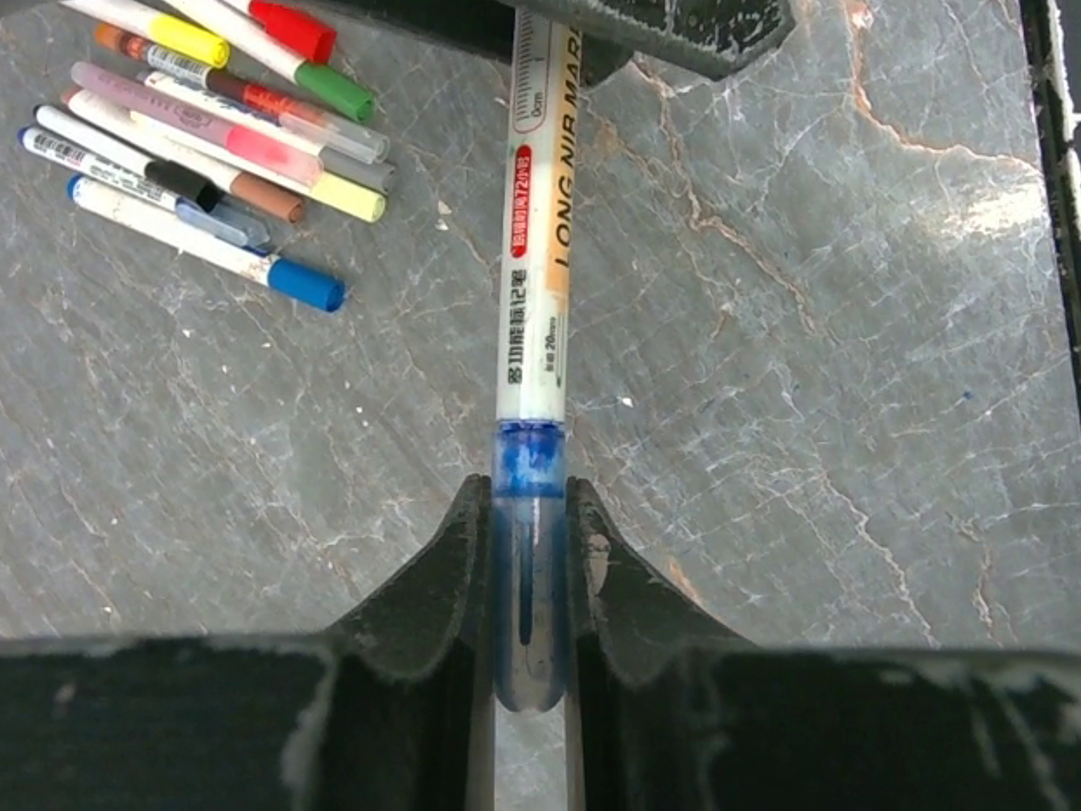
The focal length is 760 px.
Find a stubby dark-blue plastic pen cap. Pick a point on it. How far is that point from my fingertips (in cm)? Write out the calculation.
Where the fingertips would meet: at (532, 490), depth ≈ 14.9 cm
Stubby dark-blue plastic pen cap: at (298, 281), depth ≈ 33.2 cm
Forward = object depth − fingertip depth = 33.2 − 14.9 = 18.3 cm
Right of the fingertips ≈ -10.6 cm
Down from the fingertips ≈ -6.9 cm
Straight-line distance = √(forward² + right² + down²) = √(18.3² + (-10.6)² + (-6.9)²) = 22.2 cm
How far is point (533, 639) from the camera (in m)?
0.112
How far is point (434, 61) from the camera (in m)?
0.288
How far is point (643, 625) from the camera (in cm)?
7.8
